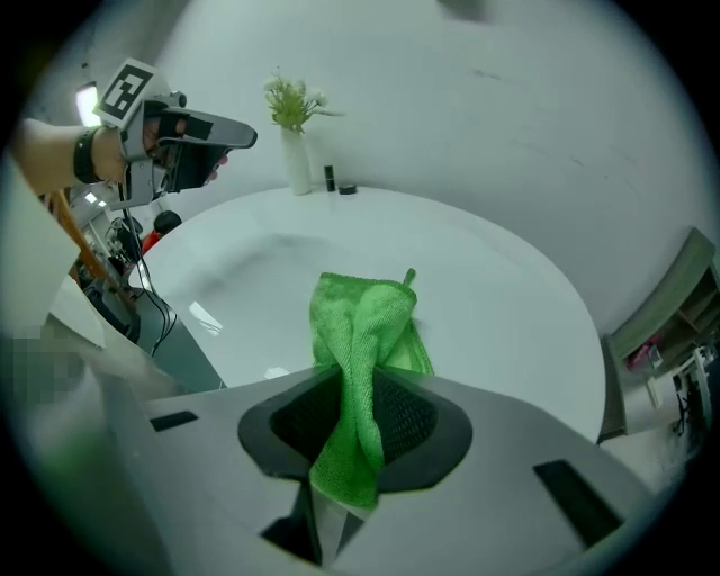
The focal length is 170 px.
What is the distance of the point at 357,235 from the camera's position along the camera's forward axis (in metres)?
0.260

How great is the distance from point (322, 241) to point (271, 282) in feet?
0.336

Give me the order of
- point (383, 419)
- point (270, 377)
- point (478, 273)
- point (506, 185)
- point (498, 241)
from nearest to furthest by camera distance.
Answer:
point (383, 419)
point (270, 377)
point (478, 273)
point (498, 241)
point (506, 185)

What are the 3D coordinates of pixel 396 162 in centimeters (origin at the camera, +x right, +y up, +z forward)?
(9.8, 34.1, 40.6)

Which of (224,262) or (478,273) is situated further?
(224,262)

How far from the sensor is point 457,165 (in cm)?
34.5

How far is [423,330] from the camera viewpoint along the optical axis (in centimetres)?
14.0

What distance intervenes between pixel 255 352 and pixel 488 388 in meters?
0.193

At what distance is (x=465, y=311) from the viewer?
0.150 meters

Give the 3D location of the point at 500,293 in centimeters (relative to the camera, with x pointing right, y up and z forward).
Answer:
(15.7, -0.8, 16.1)

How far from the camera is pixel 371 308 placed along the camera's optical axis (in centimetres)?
12.0

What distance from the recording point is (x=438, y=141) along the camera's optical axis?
12.80 inches

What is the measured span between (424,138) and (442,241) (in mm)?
320

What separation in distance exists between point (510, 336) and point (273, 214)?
48.6cm

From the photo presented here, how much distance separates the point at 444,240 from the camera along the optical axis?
241 mm

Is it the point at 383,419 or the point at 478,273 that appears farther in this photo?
the point at 478,273

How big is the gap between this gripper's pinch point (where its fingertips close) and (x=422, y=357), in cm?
5.8

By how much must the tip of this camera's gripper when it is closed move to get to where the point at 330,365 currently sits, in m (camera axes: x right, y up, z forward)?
(-0.014, -0.002, 0.005)

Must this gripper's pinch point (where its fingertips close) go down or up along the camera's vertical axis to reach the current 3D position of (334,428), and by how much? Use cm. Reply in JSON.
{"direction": "down", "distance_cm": 4.0}

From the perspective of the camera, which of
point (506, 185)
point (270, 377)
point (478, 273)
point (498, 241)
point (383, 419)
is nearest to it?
point (383, 419)

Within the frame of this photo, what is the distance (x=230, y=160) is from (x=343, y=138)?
26.61 inches

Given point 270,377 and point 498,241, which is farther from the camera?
point 498,241

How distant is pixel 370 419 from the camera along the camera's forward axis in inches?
3.69

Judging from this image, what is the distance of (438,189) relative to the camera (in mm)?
408

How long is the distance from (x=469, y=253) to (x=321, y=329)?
0.716 ft

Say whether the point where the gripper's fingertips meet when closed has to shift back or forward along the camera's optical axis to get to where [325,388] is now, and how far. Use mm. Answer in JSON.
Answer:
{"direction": "back", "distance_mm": 20}

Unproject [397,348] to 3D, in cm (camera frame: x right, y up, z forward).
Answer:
(2.8, -4.7, 12.2)
